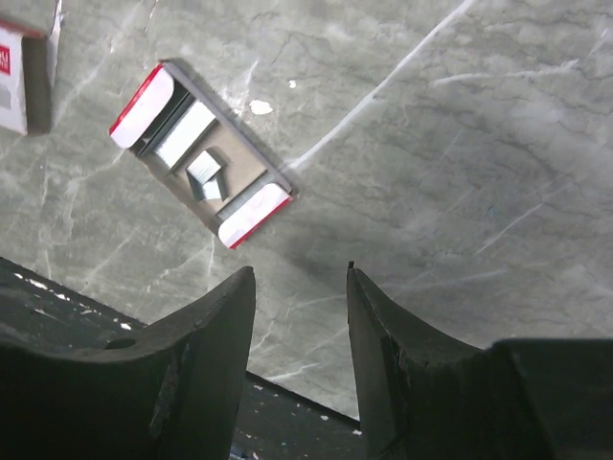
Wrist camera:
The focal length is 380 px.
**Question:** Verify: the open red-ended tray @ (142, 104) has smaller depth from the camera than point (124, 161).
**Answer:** yes

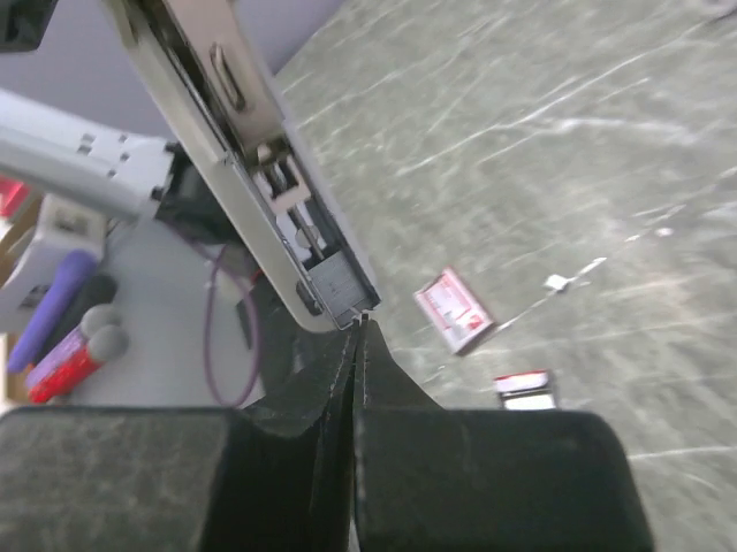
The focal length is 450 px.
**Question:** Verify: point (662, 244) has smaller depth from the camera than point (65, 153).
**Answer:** yes

